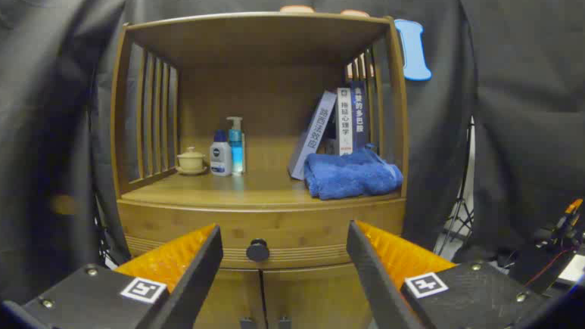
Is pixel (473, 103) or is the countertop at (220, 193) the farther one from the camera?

Pixel (473, 103)

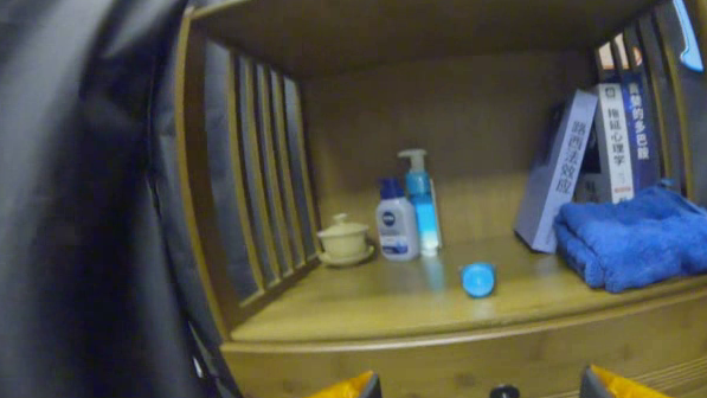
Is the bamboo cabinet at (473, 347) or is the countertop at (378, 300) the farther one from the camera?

The countertop

